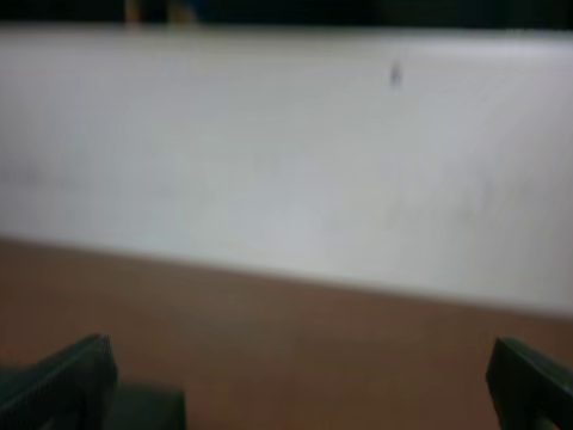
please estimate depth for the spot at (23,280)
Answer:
~24.5 inches
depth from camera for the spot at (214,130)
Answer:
~25.7 inches
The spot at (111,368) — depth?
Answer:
~3.8 inches
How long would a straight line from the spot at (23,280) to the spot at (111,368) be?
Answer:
~25.5 inches
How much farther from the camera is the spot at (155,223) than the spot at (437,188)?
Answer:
~5.1 inches
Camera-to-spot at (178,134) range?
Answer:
~26.3 inches
